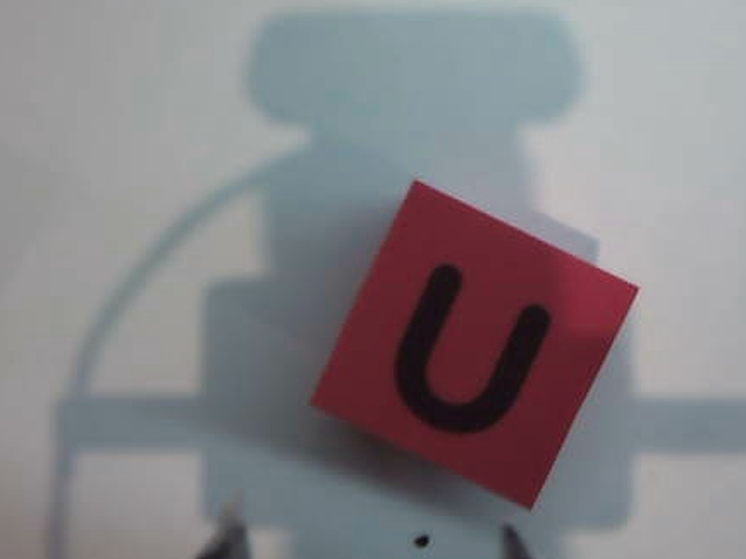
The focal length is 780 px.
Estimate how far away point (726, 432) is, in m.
0.204
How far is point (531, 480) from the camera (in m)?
0.156
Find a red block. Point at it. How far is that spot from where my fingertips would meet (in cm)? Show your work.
Where the fingertips would meet: pixel (371, 542), depth ~ 9.6 cm
Red block: pixel (478, 334), depth ~ 15.5 cm
Forward = object depth - fingertip depth = 15.5 - 9.6 = 5.9 cm
Right of the fingertips ~ 1.6 cm
Down from the fingertips ~ -1.8 cm
Total distance = sqrt(forward**2 + right**2 + down**2) = sqrt(5.9**2 + 1.6**2 + (-1.8)**2) = 6.4 cm
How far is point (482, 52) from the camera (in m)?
0.206
